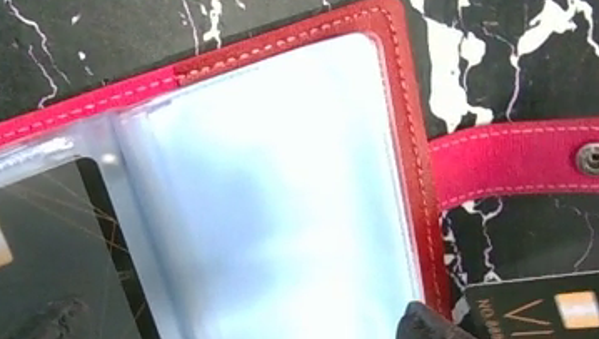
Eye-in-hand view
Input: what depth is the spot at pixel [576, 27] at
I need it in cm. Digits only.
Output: 20.5
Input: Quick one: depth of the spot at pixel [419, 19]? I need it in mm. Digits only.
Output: 185
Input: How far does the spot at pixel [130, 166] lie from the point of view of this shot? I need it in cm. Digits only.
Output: 15.4
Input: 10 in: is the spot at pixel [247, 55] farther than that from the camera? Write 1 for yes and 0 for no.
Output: 0
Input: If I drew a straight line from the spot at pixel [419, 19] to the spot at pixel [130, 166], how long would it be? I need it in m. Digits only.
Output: 0.081
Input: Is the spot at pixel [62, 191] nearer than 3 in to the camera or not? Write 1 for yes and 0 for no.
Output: 0
